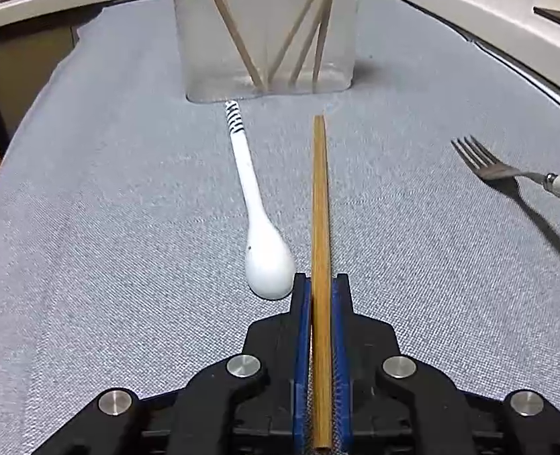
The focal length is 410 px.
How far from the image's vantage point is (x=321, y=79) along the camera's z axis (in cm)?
32.4

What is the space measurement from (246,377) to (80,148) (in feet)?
0.842

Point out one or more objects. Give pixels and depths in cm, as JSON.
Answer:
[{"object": "white spoon", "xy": [263, 240], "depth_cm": 18.6}]

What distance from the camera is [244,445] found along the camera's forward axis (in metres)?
0.067

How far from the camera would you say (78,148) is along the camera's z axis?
275 mm

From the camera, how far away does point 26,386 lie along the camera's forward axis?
139 mm

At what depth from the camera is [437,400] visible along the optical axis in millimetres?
67

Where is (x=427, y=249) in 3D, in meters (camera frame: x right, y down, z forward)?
(0.072, 0.012, 0.194)

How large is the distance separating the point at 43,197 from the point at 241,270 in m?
0.144

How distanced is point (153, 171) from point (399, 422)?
22.1cm

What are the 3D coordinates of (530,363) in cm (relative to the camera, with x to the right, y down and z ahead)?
(10.0, 5.9, 14.1)

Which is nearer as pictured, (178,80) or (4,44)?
(178,80)

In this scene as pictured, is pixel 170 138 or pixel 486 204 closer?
pixel 486 204

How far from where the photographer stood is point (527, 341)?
5.86 inches

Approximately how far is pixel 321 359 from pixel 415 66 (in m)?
0.343

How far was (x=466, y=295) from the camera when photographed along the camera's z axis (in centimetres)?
17.2

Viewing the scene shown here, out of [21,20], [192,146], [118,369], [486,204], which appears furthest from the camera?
[21,20]

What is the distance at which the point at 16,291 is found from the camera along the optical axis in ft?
0.579
